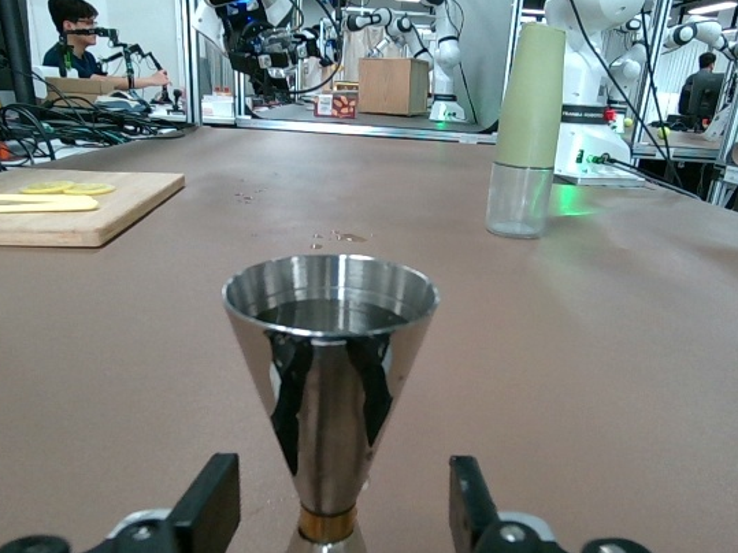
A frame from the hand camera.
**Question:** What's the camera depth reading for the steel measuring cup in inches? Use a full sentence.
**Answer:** From the look of it, the steel measuring cup is 4.1 inches from the camera.

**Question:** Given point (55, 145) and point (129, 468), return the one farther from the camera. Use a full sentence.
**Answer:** When point (55, 145) and point (129, 468) are compared by camera distance, the farther is point (55, 145).

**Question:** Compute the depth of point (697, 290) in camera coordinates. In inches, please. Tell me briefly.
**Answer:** The photo places point (697, 290) at a depth of 18.6 inches.

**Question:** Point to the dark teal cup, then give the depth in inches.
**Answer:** I can't tell, because I don't see any dark teal cup.

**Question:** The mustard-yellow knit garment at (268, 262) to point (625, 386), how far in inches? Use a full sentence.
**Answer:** This image doesn't seem to have a mustard-yellow knit garment in it.

